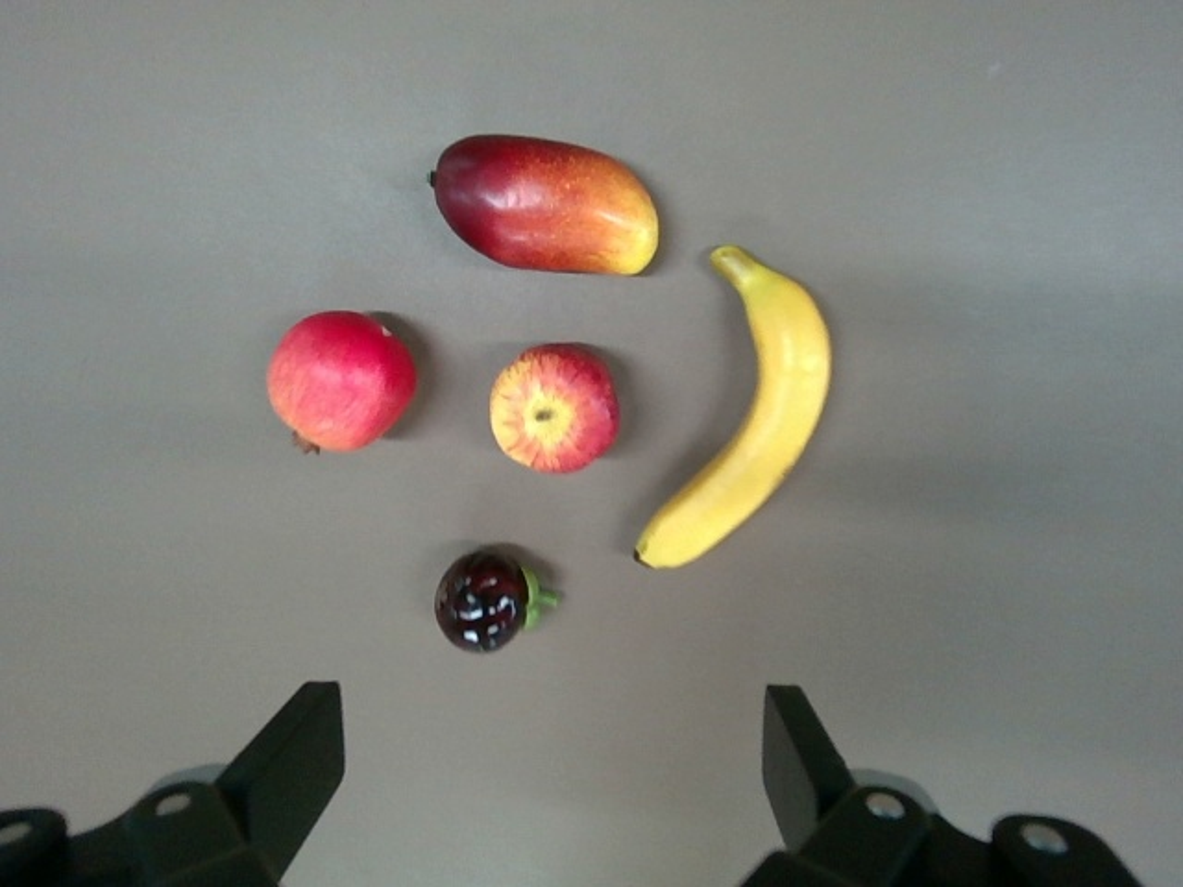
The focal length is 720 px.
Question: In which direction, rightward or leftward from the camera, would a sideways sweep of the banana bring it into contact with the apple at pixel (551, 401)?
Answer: leftward

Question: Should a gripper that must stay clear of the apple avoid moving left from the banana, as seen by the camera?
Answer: yes

